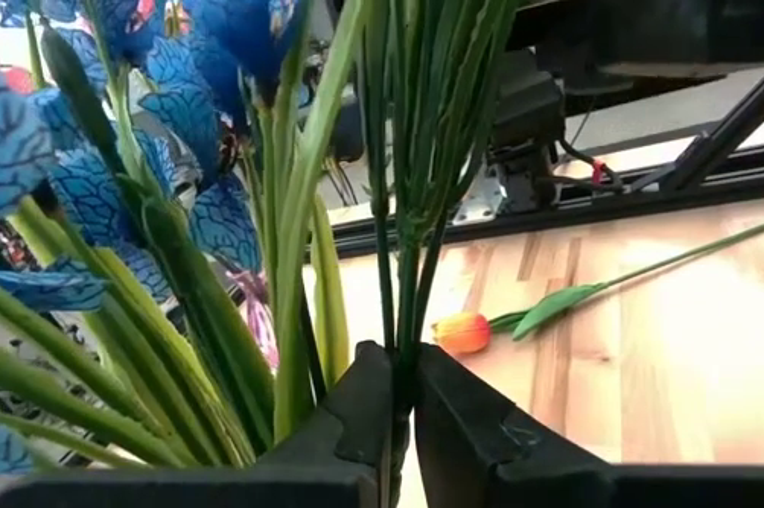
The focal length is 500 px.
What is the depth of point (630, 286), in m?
0.396
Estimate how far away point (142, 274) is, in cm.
10.9
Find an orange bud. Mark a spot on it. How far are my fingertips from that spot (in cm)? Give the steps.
Where the fingertips would meet: pixel (403, 364), depth ~ 11.0 cm
Orange bud: pixel (463, 332), depth ~ 38.8 cm
Ahead = object depth - fingertip depth = 38.8 - 11.0 = 27.8 cm
Right of the fingertips ~ 7.3 cm
Down from the fingertips ~ 2.3 cm
Straight-line distance = sqrt(ahead**2 + right**2 + down**2) = sqrt(27.8**2 + 7.3**2 + 2.3**2) = 28.8 cm
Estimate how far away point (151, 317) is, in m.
0.108
